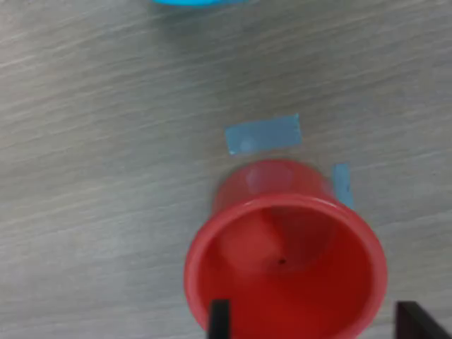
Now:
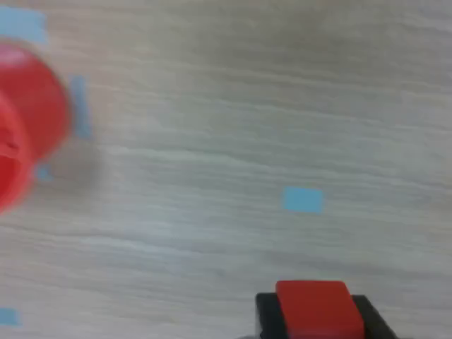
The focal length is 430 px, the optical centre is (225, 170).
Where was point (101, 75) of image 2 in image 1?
[363, 155]
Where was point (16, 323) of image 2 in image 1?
out of view
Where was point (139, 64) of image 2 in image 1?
[406, 130]
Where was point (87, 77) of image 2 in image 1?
[347, 162]
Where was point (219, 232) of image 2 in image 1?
out of view
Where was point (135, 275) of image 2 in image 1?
out of view
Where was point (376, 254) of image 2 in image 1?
out of view
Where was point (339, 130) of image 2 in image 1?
out of view
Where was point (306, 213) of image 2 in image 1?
out of view
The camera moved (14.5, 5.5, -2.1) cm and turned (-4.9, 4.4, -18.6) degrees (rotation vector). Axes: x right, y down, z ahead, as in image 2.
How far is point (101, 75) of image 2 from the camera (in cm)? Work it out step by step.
In image 1: (363, 155)
Lens distortion: small
Without the rotation = (363, 155) rotated by (4.9, -4.4, 18.6) degrees = (332, 158)
Disparity in x = 332 − 101 = 231 px
Pixels from centre = 332 − 225 = 107 px
Depth = (focal length × move right − pixels from centre × move ahead) / disparity = (430 × 14.5 − 107 × (-2.1)) / 231 = (6235 − (-224.7)) / 231 = 6459.7 / 231 = 28.0 cm
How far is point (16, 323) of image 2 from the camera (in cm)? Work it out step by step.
In image 1: out of view, so can't triangulate
Depth by eye ≈ 38.9 cm
